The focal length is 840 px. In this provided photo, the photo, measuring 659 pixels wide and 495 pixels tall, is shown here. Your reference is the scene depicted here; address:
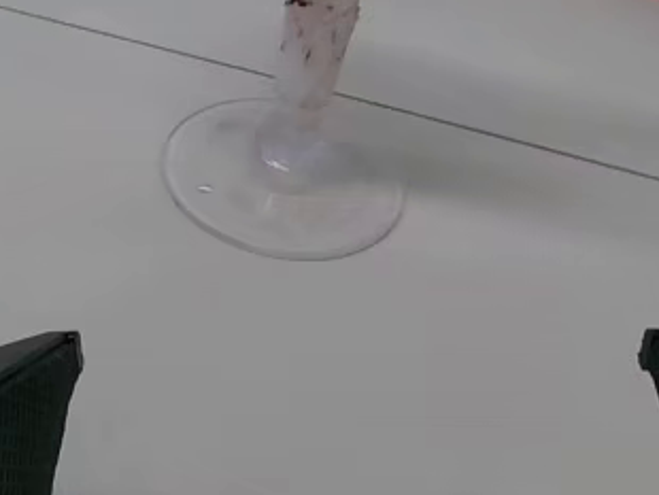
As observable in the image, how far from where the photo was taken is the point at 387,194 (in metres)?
0.26

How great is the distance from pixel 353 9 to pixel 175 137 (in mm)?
76

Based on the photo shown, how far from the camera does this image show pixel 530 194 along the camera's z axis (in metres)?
0.28

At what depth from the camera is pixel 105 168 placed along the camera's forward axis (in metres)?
0.24

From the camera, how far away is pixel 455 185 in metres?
0.28

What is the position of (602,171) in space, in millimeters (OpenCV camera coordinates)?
(96, -27, 302)

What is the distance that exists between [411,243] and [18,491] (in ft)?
0.60

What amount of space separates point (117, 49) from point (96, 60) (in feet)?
0.03

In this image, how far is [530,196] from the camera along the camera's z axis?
0.28 meters

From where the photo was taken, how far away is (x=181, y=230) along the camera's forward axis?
23.0 cm

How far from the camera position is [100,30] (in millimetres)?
292

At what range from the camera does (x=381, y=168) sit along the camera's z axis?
27.2cm

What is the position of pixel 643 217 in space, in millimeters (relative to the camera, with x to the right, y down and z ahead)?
(105, -10, 288)

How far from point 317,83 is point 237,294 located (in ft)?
0.20

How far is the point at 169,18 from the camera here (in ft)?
1.01

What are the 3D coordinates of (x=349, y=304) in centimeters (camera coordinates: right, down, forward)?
(0.5, 1.6, 22.5)
